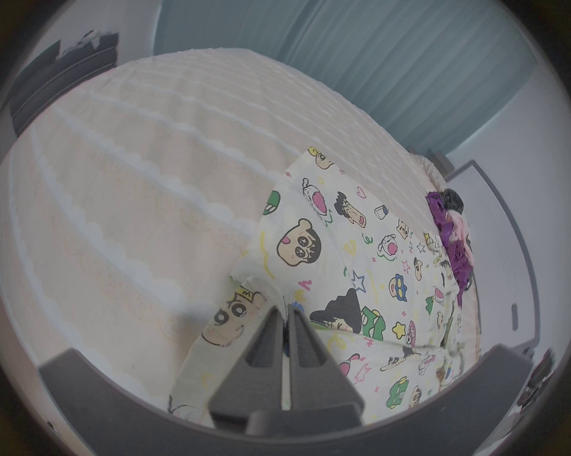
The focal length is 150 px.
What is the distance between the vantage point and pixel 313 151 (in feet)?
0.71

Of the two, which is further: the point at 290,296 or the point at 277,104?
the point at 277,104

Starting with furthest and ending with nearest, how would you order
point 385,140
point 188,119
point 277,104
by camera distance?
point 385,140, point 277,104, point 188,119

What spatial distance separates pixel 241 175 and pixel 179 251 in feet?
0.32

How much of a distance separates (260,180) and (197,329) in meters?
0.15

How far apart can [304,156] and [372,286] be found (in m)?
0.20

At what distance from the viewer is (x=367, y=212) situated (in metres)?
0.22

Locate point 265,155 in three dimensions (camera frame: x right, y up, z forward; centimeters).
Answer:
(-2.5, 9.5, 18.8)

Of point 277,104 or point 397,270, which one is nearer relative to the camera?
point 397,270

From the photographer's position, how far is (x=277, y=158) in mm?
195

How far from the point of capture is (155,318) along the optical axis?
75 millimetres

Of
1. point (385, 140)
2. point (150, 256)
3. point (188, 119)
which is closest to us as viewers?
point (150, 256)

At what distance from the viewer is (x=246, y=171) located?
6.44 inches

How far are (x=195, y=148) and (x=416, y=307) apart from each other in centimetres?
38.7

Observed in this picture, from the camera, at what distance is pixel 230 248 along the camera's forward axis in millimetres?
122

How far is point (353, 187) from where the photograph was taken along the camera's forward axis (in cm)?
23.1

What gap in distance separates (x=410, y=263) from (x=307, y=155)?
0.840ft

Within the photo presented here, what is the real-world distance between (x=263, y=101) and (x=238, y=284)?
34.3 cm

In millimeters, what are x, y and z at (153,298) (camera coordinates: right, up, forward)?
(-90, -49, 81)

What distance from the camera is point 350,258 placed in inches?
6.68

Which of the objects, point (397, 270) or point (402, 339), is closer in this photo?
point (402, 339)

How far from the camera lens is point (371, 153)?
0.39 m

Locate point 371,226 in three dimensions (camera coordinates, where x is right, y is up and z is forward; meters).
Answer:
(0.130, 0.003, 0.215)
